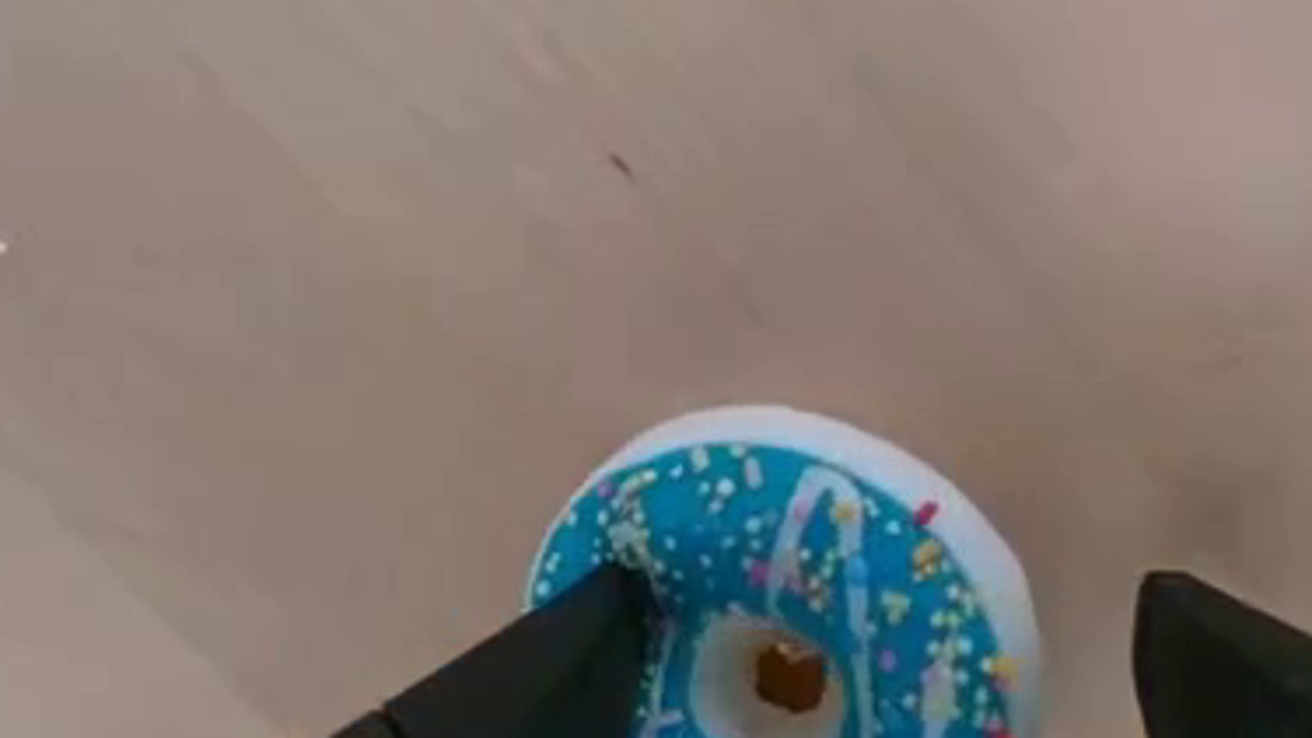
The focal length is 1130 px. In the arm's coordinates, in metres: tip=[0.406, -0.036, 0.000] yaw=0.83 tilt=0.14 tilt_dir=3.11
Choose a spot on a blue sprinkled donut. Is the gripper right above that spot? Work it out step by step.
Blue sprinkled donut: at (785, 669)
Spot straight below the gripper: (898, 646)
Error right in the picture: about -0.011 m
Error up in the picture: about -0.002 m
Picture right, in the arm's axes = (cos(yaw), sin(yaw)) = (cos(0.83), sin(0.83)) = (0.675, 0.738)
Picture up, in the arm's axes = (-sin(yaw), cos(yaw)) = (-0.738, 0.675)
Move = error right * picture right + error up * picture up = -0.011 * (0.675, 0.738) + (-0.002) * (-0.738, 0.675) = (-0.006, -0.009) m
New position = tip + move = (0.406, -0.036) + (-0.006, -0.009) = (0.400, -0.045) m
Distance to move = sqrt((-0.006)^2 + (-0.009)^2) = 0.011 m
Lined up (within 0.02 m)? 0.011 < 0.02, so yes
